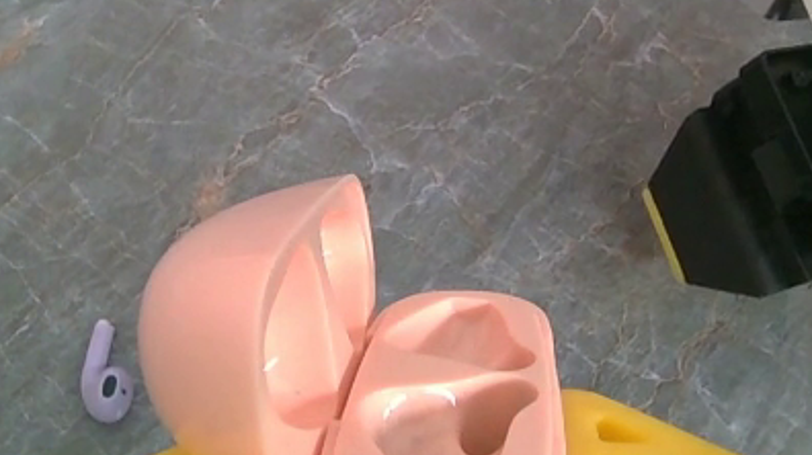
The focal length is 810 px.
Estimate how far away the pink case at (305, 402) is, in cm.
6.9
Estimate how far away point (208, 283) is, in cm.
6.4
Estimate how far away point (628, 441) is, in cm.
7.5
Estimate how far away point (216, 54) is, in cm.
32.3
